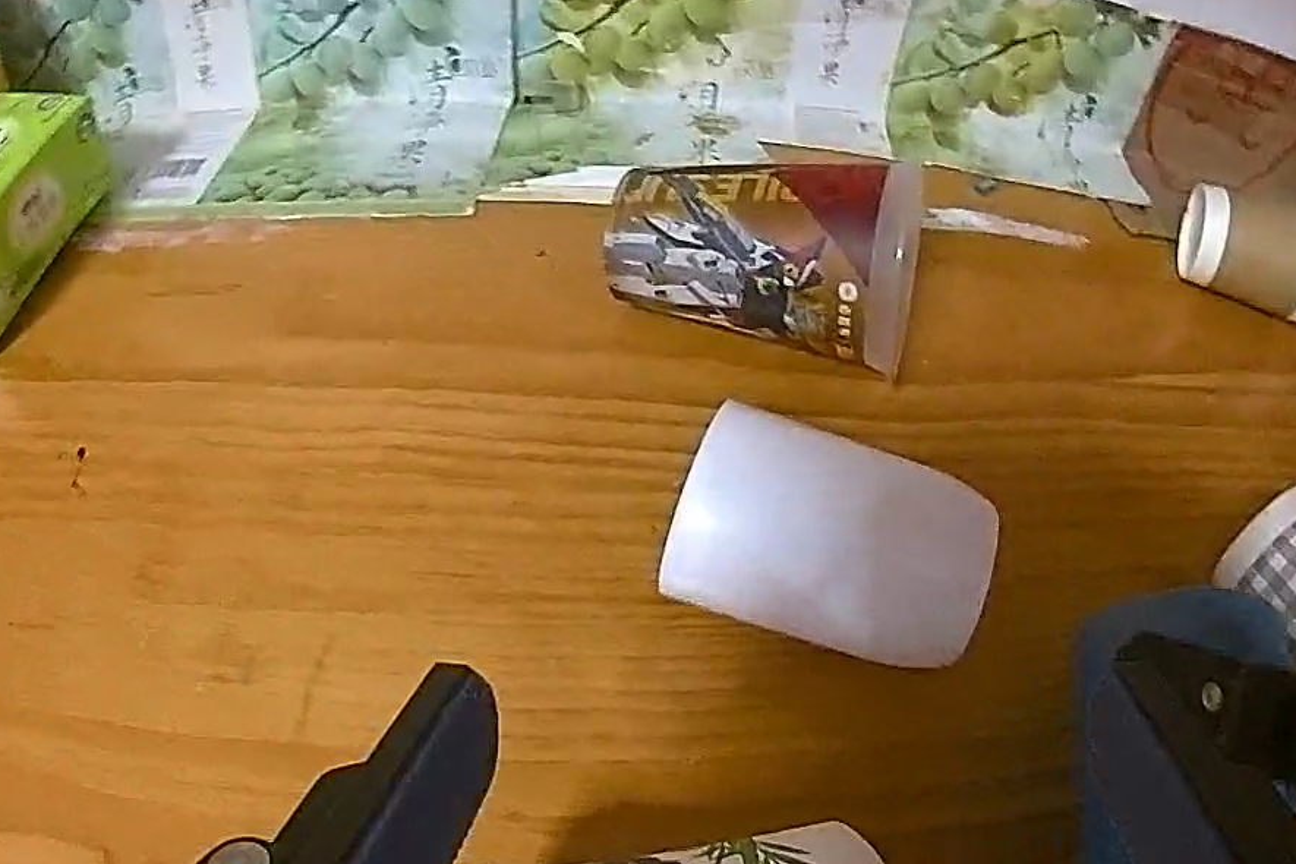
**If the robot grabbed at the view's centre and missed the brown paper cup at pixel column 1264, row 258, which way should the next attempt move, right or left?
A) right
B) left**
A

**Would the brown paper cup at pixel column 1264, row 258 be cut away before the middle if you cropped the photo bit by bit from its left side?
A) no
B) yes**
A

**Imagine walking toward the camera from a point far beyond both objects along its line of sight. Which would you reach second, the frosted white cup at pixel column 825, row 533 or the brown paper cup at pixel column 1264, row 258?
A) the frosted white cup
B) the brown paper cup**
A

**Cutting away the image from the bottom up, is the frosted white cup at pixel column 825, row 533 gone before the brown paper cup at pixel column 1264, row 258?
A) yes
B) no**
A

